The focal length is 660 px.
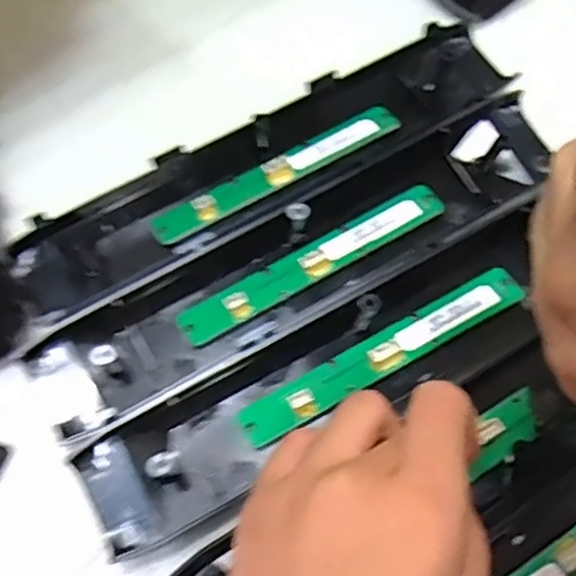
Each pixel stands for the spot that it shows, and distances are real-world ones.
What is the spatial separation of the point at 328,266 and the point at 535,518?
0.456ft

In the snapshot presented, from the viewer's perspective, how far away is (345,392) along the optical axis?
0.926 feet

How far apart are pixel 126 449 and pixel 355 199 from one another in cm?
16.0

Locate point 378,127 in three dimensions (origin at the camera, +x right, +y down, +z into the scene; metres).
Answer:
(0.048, -0.085, 0.353)

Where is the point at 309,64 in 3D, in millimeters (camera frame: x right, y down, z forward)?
(12, -123, 367)

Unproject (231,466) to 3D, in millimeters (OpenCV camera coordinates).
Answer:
(-24, 75, 276)

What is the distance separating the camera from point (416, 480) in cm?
19.1

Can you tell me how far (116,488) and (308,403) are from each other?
8.7 centimetres

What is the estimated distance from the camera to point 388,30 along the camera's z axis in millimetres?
375

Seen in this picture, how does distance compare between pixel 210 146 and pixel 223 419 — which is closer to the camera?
pixel 223 419

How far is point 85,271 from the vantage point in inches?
12.69

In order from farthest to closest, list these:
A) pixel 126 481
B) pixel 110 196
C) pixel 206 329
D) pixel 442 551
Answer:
1. pixel 110 196
2. pixel 206 329
3. pixel 126 481
4. pixel 442 551

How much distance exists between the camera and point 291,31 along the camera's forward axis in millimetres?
397

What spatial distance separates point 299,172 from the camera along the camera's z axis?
0.342m

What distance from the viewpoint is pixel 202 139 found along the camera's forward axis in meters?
0.338

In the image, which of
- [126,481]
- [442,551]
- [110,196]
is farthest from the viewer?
[110,196]

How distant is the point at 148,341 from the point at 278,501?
0.120 metres

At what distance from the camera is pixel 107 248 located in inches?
12.85

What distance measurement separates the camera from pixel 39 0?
42.6cm

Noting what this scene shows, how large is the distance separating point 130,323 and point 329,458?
12.8 cm

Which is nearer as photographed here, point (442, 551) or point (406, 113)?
point (442, 551)

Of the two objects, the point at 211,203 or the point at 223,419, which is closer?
the point at 223,419

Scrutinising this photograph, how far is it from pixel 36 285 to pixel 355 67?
20.2 cm
